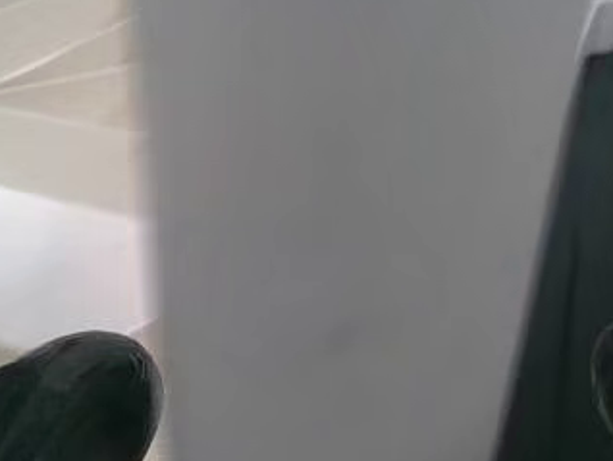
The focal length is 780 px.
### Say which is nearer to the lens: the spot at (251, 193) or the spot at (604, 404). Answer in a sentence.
Between the spot at (251, 193) and the spot at (604, 404), the lens is nearest to the spot at (251, 193).

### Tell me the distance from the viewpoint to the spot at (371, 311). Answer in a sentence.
The spot at (371, 311) is at a depth of 0.084 metres.

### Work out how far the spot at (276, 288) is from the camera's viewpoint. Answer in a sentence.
The depth of the spot at (276, 288) is 0.082 metres.

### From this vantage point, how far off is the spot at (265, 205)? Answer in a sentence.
In this image, the depth of the spot at (265, 205) is roughly 0.077 metres.

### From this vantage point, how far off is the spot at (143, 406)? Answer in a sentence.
The camera is separated from the spot at (143, 406) by 0.088 metres.

